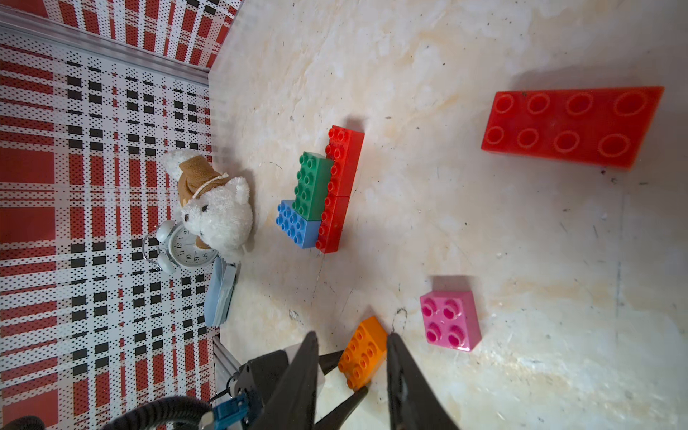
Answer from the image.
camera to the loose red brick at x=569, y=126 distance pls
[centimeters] 12.0 cm
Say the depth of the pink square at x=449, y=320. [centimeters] 16.3 cm
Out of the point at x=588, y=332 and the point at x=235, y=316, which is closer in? the point at x=588, y=332
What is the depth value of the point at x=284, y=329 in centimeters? 38.3 cm
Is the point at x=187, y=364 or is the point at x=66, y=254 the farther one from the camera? the point at x=187, y=364
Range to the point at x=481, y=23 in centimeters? 16.5 cm
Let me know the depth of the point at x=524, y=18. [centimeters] 14.8 cm
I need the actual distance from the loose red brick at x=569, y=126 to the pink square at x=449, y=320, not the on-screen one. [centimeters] 12.3 cm
